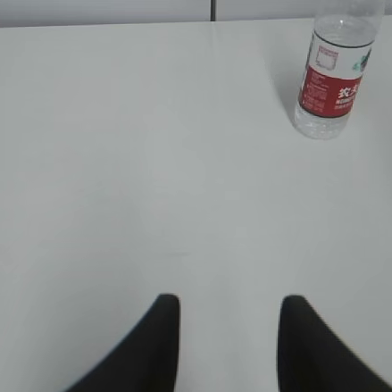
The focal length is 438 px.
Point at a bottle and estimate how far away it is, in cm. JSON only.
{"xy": [334, 75], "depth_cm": 44.4}
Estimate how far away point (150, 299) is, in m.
0.364
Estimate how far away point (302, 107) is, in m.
0.493
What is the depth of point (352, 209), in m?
0.442
